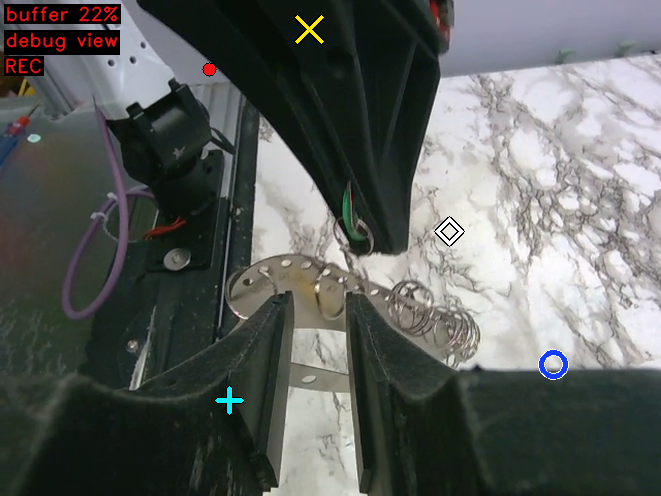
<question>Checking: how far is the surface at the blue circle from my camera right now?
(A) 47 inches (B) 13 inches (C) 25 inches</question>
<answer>B</answer>
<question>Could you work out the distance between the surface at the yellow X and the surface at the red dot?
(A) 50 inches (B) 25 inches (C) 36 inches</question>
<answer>B</answer>
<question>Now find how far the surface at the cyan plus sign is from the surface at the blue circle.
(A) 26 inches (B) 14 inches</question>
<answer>B</answer>
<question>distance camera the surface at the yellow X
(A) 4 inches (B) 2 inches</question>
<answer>A</answer>
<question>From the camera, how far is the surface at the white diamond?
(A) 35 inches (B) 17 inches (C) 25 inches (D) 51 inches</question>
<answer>B</answer>
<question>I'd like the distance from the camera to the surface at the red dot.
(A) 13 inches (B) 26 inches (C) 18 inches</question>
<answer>B</answer>
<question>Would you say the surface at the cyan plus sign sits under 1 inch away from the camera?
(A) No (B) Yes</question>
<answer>A</answer>
